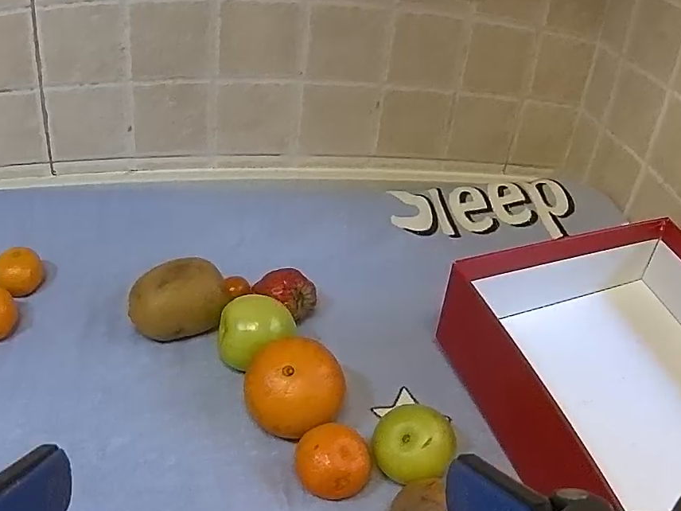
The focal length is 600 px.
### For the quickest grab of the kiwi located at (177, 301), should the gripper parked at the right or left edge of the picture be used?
left

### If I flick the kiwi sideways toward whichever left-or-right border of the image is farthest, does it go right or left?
right

